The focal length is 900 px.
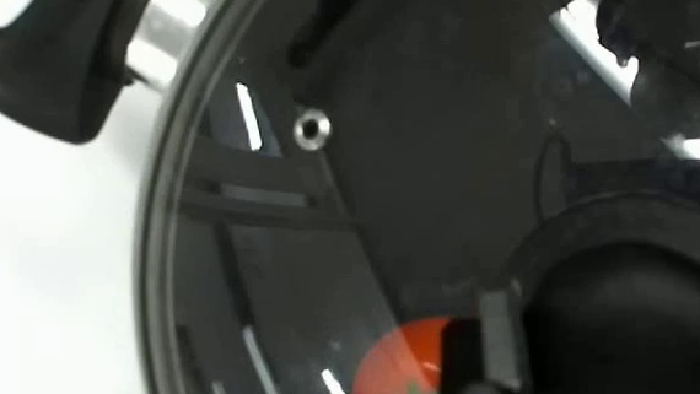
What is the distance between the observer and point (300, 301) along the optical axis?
0.763 feet

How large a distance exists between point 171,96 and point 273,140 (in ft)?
0.085

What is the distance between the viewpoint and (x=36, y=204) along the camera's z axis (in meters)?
0.370

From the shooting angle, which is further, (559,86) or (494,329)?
(559,86)

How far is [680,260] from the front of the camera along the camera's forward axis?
158 millimetres

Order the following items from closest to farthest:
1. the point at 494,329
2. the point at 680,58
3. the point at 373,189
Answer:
the point at 494,329
the point at 680,58
the point at 373,189

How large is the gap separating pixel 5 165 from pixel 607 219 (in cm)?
27.2

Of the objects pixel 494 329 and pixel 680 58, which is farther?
pixel 680 58

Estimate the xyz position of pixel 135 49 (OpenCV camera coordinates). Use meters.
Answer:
(-0.052, -0.036, 0.233)

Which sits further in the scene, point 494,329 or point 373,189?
point 373,189

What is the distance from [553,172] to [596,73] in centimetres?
2.6

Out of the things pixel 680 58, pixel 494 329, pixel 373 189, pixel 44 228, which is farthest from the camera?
pixel 44 228

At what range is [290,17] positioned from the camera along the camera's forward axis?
0.221 m

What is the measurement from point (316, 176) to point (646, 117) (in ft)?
0.268

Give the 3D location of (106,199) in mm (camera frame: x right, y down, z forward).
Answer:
(-92, 1, 361)

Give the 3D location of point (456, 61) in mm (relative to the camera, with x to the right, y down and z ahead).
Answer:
(26, -32, 217)

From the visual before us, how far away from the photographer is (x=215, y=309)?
0.236 metres

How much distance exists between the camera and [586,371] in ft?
0.525

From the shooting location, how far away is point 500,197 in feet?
0.713

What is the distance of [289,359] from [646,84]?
0.113 meters

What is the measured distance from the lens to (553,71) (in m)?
0.212

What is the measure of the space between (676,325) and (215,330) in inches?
4.87

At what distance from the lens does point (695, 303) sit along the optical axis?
0.506 feet
